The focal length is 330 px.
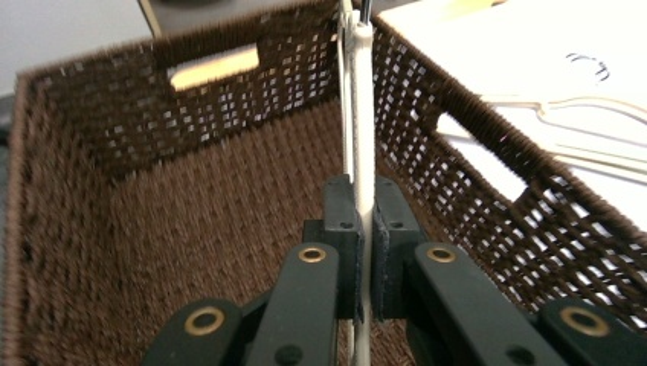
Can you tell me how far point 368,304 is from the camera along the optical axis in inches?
3.36

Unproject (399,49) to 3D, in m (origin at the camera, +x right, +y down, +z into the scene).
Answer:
(0.059, -0.102, 0.254)

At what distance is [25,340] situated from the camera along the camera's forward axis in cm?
12.9

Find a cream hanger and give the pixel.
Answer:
(362, 115)

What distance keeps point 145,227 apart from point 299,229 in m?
0.131

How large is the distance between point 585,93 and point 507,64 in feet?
0.315

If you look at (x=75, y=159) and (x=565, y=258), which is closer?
(x=565, y=258)

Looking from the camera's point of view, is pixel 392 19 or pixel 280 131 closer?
pixel 280 131

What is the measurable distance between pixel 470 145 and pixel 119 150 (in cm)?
34.0

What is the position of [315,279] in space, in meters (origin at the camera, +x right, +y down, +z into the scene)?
(-0.001, 0.019, 0.063)

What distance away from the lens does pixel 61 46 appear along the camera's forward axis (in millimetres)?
1089

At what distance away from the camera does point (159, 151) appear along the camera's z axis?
1.013 feet

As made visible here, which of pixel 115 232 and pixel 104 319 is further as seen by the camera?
pixel 115 232

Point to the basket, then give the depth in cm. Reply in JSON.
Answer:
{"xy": [189, 206], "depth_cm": 29.1}

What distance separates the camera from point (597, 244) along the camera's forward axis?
172mm

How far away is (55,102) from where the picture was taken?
0.237 metres

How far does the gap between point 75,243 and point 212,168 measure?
0.446 feet

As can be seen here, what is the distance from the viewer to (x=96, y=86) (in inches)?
9.61

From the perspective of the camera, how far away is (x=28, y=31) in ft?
3.315
